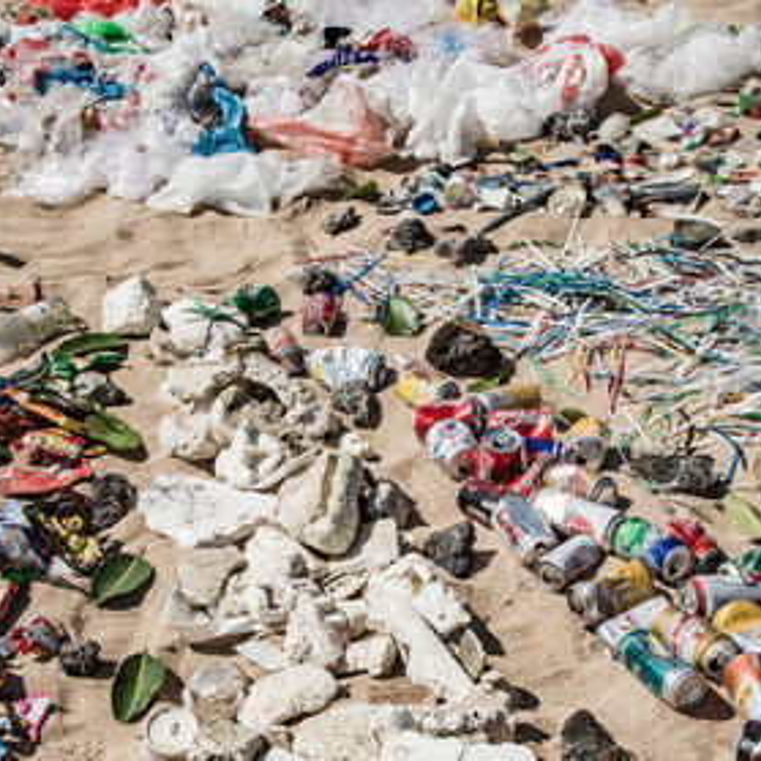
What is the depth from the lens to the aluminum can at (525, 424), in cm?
328.7
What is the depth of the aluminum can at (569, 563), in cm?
279.3
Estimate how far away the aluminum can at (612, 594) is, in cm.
269.1
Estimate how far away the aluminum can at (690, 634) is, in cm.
253.7
